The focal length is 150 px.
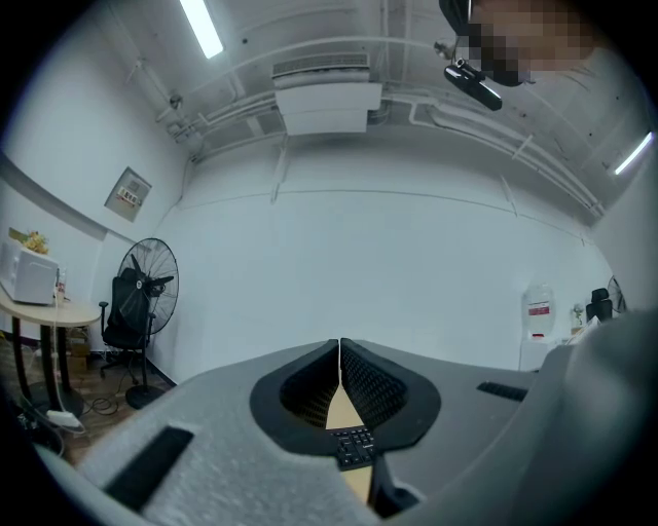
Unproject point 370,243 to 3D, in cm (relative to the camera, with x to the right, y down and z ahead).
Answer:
(28.4, -14.1, 113.2)

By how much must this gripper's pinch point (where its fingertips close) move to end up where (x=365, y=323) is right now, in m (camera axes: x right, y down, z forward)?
(0.208, 0.342, 0.856)

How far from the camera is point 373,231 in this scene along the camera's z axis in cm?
116.0

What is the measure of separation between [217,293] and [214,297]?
0.049 meters

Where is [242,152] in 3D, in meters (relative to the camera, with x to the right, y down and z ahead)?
(-1.277, -1.566, 1.744)

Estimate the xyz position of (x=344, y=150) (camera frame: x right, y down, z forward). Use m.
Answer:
(0.140, -1.258, 1.511)

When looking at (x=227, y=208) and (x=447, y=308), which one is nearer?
(x=447, y=308)

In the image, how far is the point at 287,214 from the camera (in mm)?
1297

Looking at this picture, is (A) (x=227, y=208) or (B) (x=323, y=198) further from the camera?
(A) (x=227, y=208)

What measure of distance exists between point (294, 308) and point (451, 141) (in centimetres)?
279.3

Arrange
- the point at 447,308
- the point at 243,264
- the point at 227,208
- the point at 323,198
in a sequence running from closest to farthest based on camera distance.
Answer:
1. the point at 447,308
2. the point at 243,264
3. the point at 323,198
4. the point at 227,208

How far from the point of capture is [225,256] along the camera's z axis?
48.85 inches

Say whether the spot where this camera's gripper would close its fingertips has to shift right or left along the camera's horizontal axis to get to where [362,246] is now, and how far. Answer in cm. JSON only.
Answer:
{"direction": "right", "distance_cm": 21.4}

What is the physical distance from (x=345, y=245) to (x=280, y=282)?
22.13 inches

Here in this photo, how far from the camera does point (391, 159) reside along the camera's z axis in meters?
1.402

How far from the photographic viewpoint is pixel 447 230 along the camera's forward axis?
1.101 metres

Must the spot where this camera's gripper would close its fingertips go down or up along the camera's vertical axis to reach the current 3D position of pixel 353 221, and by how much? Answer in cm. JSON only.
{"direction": "up", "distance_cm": 38.4}

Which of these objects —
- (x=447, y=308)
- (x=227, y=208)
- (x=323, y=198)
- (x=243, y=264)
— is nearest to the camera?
(x=447, y=308)

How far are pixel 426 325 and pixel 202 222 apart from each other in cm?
232.9

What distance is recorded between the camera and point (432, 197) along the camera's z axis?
1.212 meters

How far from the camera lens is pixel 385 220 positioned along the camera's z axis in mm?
1181

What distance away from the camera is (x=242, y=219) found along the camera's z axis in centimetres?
134.5

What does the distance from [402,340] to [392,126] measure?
2.367m

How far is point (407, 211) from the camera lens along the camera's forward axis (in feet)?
3.901

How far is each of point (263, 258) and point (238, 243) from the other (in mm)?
330

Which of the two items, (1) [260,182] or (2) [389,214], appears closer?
(2) [389,214]

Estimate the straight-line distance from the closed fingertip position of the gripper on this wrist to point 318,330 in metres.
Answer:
0.965
